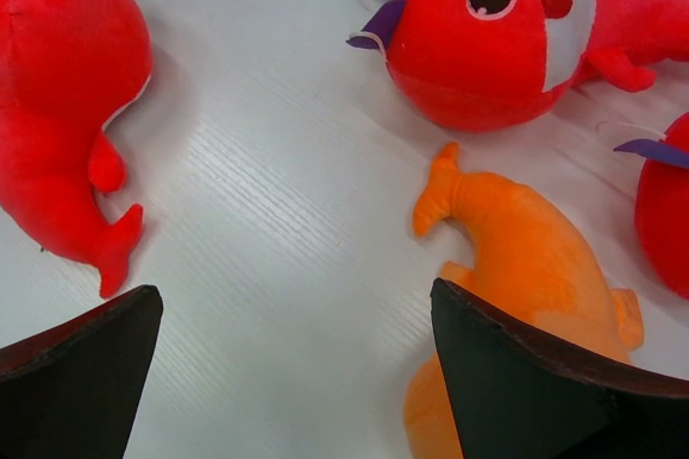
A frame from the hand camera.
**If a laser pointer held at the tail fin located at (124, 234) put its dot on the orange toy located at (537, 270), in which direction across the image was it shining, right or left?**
Right

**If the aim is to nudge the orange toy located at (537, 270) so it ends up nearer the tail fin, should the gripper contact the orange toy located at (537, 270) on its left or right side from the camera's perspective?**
Right

